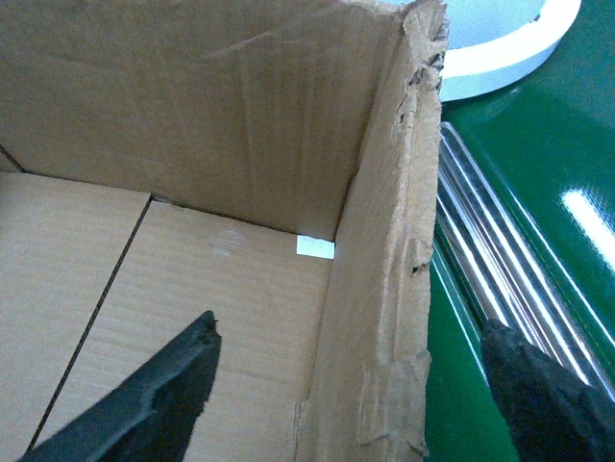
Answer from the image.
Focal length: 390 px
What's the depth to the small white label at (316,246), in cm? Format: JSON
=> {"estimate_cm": 30.0}
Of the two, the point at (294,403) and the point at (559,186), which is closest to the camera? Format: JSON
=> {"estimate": "point at (294,403)"}
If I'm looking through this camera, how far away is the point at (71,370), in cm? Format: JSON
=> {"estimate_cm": 24.4}
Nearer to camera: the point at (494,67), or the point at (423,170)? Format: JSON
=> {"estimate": "point at (423,170)"}
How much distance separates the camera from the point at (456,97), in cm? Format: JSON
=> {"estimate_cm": 40.3}
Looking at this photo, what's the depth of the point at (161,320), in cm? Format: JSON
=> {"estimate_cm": 26.4}
